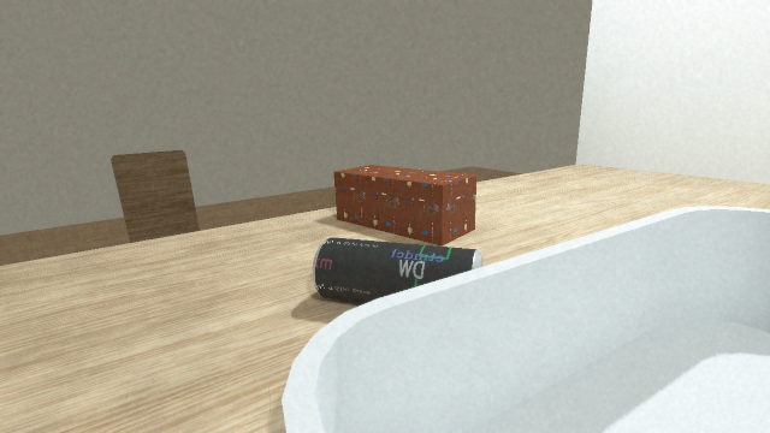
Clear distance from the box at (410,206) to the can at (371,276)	4.6 inches
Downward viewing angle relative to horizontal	16 deg
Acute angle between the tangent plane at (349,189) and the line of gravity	0 deg
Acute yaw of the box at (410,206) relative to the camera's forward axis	47 deg
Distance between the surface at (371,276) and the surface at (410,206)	7.4 inches
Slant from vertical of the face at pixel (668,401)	90 deg
